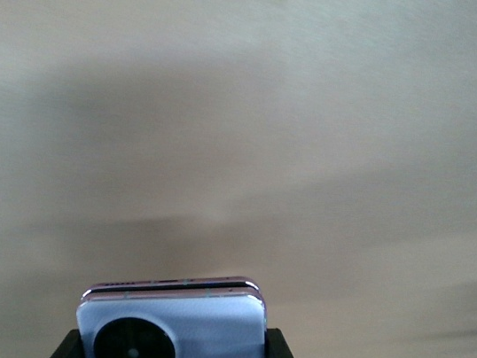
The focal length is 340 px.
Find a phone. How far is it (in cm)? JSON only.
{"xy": [175, 347], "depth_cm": 13.1}
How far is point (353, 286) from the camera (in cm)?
25.0
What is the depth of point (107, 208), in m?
0.234
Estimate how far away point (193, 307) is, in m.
0.128
